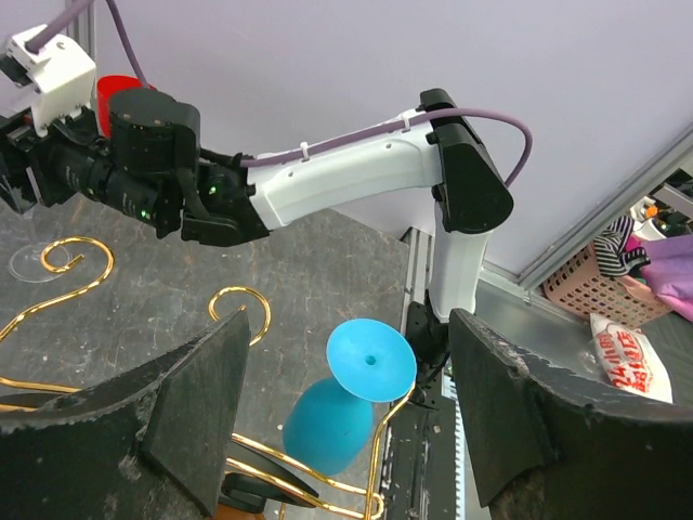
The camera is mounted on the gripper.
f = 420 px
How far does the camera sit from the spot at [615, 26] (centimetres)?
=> 61.9 cm
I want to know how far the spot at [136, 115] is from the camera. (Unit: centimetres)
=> 32.0 cm
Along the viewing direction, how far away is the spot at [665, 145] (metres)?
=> 0.725 m
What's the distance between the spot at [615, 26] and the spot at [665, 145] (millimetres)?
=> 237 mm
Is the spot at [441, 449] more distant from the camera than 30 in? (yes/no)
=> No
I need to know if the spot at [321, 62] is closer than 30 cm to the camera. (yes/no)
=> No
